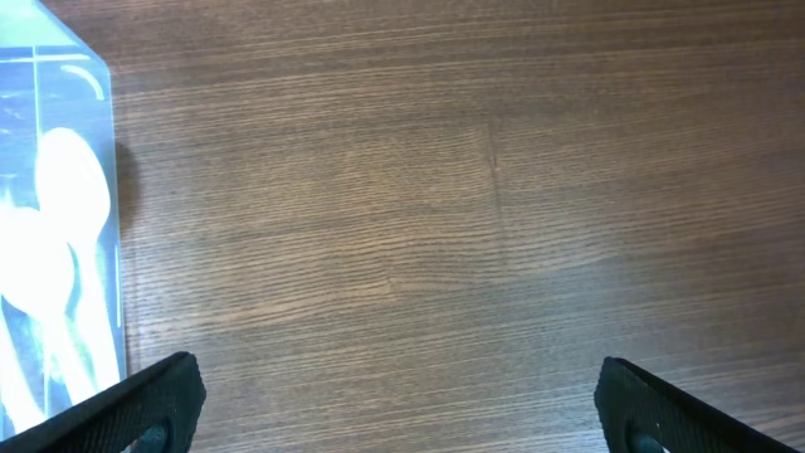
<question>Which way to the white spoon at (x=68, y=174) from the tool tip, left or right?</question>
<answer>Left.</answer>
